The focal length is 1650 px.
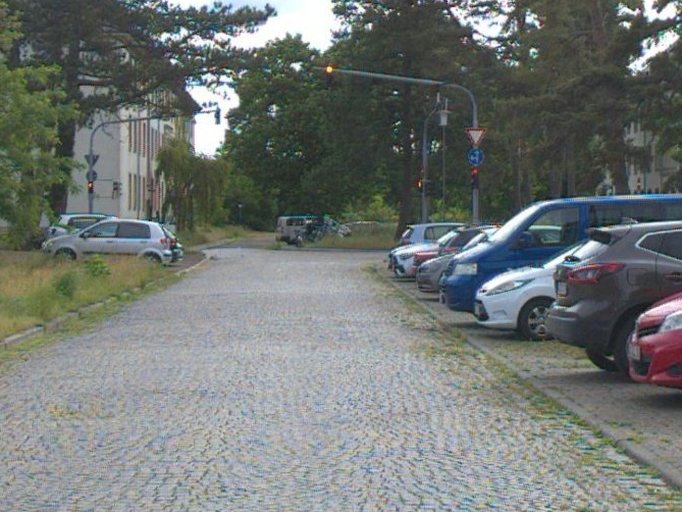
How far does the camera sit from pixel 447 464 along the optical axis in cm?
1047

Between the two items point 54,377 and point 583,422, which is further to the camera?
point 54,377

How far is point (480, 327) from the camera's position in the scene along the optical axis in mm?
25361

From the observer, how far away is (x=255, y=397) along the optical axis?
1449 cm

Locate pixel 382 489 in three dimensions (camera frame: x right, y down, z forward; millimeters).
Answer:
(236, 1263, 9404)

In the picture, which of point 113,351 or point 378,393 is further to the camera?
point 113,351

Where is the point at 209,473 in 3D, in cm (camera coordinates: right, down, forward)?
(-79, 124, 995)

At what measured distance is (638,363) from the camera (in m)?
15.2

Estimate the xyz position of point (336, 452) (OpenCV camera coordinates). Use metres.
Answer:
(-0.02, 1.24, 10.99)

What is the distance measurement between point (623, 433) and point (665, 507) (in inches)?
116

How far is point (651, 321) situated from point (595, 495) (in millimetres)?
5314

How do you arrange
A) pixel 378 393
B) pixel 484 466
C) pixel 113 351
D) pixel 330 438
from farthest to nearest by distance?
pixel 113 351 → pixel 378 393 → pixel 330 438 → pixel 484 466

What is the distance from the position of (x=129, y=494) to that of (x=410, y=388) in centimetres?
638

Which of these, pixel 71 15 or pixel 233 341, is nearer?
pixel 233 341

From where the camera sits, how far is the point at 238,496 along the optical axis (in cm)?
912

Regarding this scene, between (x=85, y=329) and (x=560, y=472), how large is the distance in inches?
597

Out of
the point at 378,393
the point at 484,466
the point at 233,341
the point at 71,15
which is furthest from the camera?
the point at 71,15

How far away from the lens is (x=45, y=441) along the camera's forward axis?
462 inches

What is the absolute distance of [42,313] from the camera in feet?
82.4

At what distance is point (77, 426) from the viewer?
12.4 m

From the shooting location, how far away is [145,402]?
1417cm

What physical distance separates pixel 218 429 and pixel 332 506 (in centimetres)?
360

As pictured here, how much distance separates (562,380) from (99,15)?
56.6 metres
